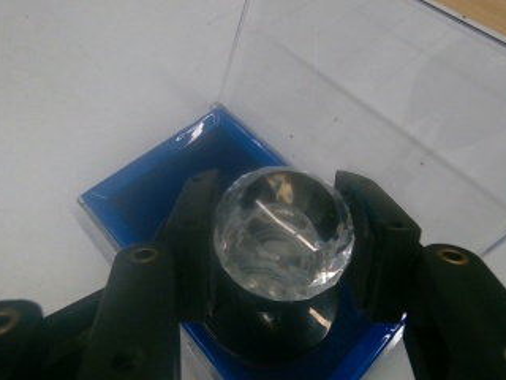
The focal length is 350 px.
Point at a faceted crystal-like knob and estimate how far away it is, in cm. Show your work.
Location: (283, 220)
Opposite edges: (283, 168), (283, 300)
Size in the image = 300 − 168 = 132 px
Real size ≈ 3.3 cm
Depth = focal length × real size / size in the image = 350 × 3.3 / 132 = 8.8 cm
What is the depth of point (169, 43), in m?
0.235
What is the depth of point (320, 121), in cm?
20.3
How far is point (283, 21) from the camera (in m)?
0.251
